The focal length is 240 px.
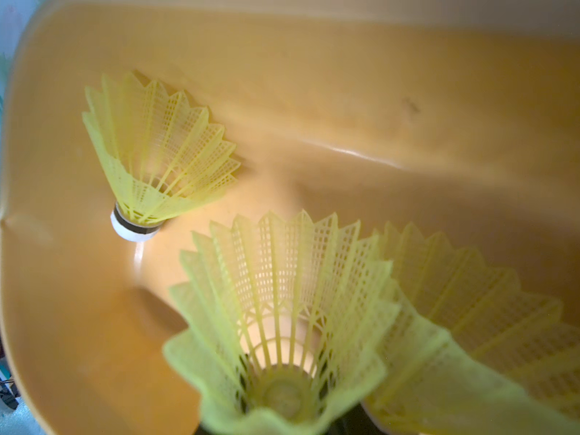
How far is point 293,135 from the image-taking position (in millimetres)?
113

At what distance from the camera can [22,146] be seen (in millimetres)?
97

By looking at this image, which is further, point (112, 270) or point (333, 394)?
point (112, 270)

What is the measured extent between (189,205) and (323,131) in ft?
0.244

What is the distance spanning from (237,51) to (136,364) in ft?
0.544

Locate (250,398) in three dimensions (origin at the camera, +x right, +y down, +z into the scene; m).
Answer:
(-0.013, 0.056, 0.079)

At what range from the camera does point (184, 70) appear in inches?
4.33

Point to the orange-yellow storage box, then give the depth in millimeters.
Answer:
(38, 301), 116 millimeters

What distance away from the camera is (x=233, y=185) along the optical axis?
0.127 meters

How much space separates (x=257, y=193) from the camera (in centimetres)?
12.3

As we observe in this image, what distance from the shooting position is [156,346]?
0.147 metres

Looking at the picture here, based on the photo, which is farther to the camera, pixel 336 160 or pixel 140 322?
pixel 140 322

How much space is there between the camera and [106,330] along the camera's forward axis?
0.138 meters

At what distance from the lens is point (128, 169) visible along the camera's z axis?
114mm

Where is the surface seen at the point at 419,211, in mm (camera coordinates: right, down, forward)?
(51, -2, 101)

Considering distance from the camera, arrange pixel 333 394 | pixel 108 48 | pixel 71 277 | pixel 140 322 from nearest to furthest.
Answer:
pixel 333 394, pixel 108 48, pixel 71 277, pixel 140 322

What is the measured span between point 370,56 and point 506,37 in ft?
0.138

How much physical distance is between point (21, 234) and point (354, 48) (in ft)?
0.545

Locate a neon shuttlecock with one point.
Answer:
[279,301]
